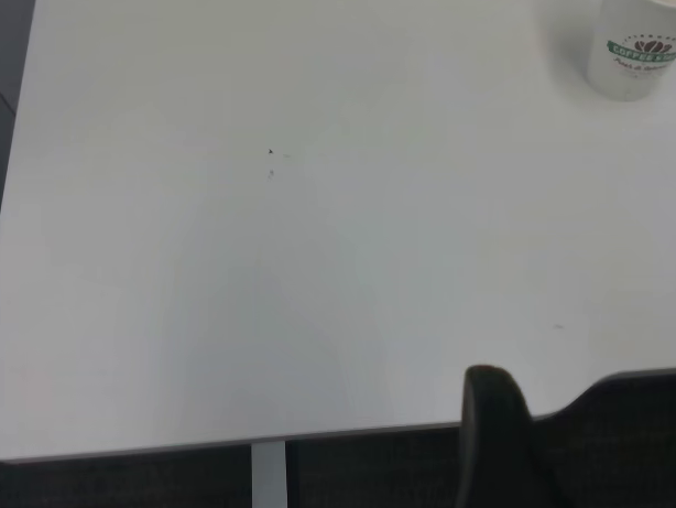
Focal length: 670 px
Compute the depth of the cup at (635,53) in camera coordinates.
22 inches
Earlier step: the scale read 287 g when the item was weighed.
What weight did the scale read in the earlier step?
287 g
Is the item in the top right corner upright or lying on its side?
Upright
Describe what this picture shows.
A mostly bare white tabletop with a few small dark marks, a white coffee cup near the top right corner, and a dark object at the bottom edge.
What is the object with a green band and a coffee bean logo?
A paper coffee cup
